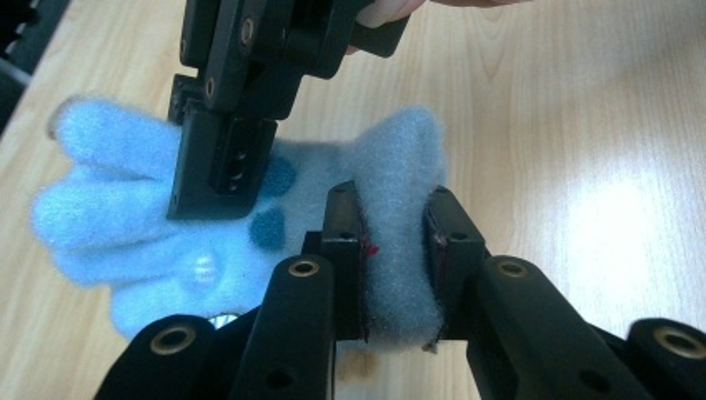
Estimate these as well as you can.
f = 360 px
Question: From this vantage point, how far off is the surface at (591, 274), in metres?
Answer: roughly 0.174 metres

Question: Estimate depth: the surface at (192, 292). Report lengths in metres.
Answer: roughly 0.118 metres

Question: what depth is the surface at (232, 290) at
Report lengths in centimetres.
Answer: roughly 11.2 centimetres

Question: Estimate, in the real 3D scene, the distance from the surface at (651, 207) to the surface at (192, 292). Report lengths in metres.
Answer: roughly 0.210 metres

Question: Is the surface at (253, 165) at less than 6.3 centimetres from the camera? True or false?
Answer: false

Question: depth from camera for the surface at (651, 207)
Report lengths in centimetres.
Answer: roughly 17.6 centimetres

